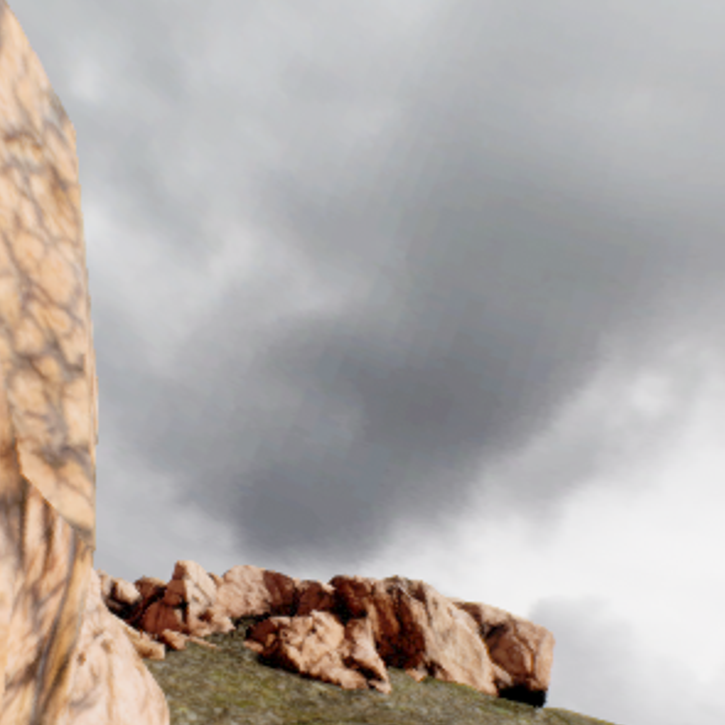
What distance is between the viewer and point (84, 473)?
7.91 metres

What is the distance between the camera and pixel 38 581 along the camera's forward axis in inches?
239

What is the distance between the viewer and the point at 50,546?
6.22m

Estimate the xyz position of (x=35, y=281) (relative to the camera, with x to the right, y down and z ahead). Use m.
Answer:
(-3.39, -0.78, 8.15)

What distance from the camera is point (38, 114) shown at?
30.3ft

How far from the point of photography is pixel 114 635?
28482 mm

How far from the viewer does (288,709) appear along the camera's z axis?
57.3m

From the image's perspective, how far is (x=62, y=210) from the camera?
920 cm

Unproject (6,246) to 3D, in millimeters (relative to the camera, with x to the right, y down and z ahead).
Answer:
(-3506, -1071, 7778)

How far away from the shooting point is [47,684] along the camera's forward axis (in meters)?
6.85

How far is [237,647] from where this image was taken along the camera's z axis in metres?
70.9
